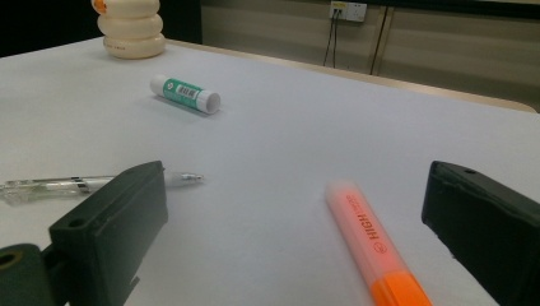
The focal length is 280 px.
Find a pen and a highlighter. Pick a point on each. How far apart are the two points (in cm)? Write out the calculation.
Pen: pixel (21, 191), depth ≈ 19.6 cm
Highlighter: pixel (396, 290), depth ≈ 13.6 cm
Offset across the image ≈ 24.4 cm
Depth offset = 19.6 - 13.6 = 6.0 cm
Straight-line distance = sqrt(offset across the image^2 + depth offset^2) = sqrt(24.4^2 + 6.0^2) = 25.1 cm
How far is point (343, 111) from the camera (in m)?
0.331
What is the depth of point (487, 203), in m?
0.066
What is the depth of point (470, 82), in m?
1.320
